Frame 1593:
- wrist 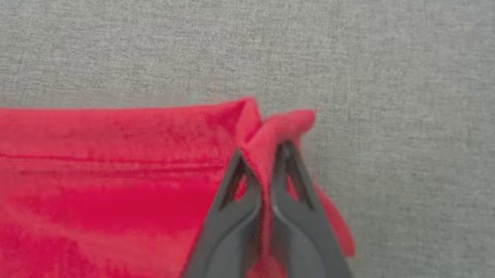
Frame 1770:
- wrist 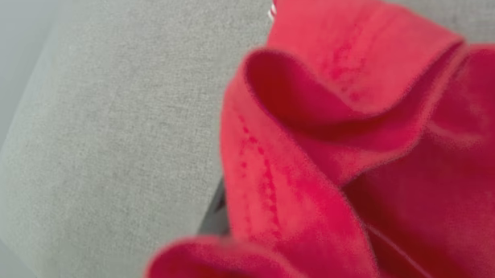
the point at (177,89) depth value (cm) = 28.2
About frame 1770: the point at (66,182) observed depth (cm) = 36.8
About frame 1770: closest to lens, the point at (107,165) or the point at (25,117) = point at (107,165)
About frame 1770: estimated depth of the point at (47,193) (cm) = 39.1
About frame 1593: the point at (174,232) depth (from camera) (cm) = 16.7
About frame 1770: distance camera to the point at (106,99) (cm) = 35.2
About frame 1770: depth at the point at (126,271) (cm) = 27.5
